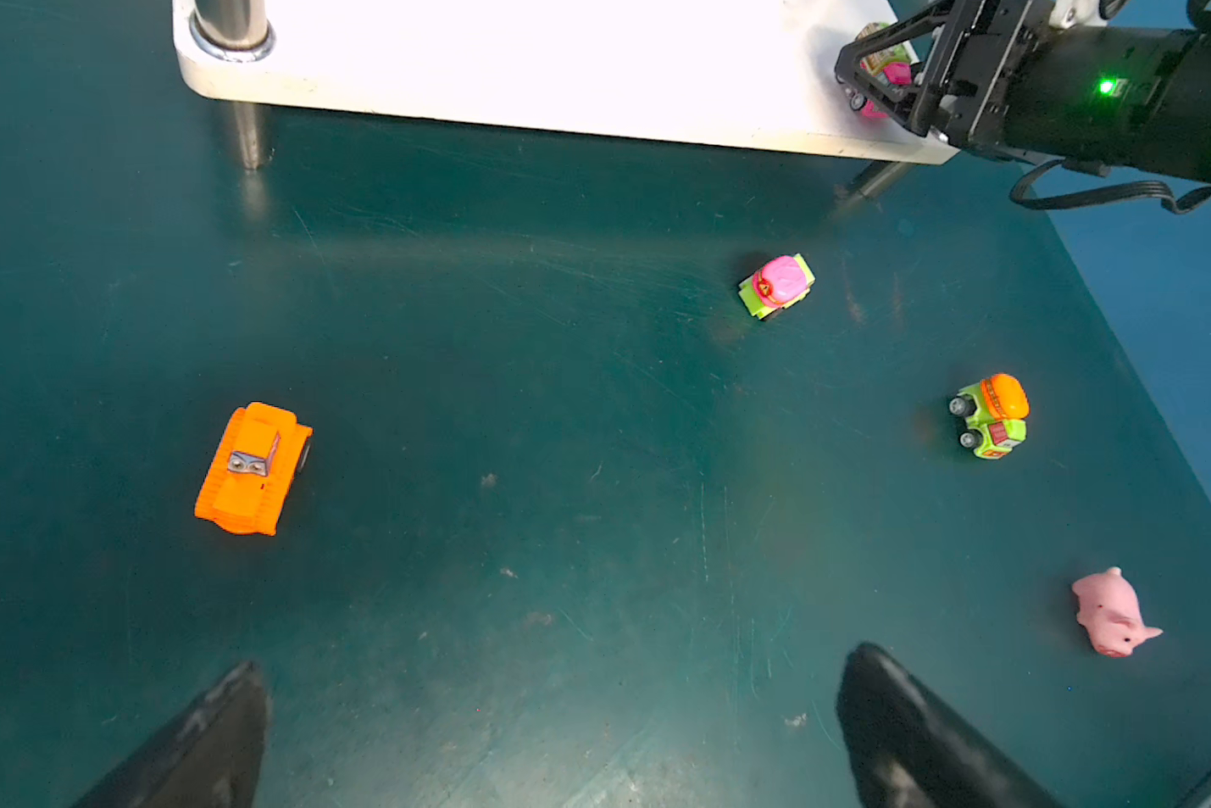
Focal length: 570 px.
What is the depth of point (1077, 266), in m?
0.569
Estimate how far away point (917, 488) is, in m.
0.369
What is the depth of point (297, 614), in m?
0.219
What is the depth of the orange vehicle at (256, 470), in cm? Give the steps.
Real span ≈ 2.8 cm
Endpoints: (216, 454), (290, 484)
Span in the image = √((290 − 216)² + (484 − 454)²) = 80 px
Distance from the camera = focal length × real span / span in the image = 570 × 2.8 / 80 = 19.9 cm
